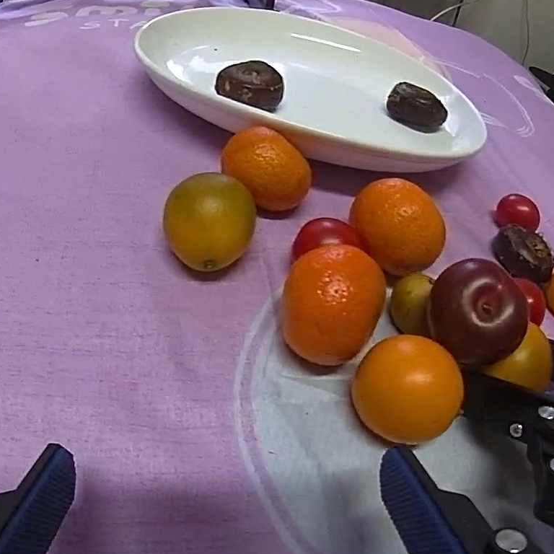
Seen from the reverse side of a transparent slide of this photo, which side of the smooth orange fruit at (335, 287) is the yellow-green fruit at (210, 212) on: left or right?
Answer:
right
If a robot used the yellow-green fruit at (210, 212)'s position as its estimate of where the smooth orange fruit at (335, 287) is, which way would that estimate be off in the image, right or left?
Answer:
left
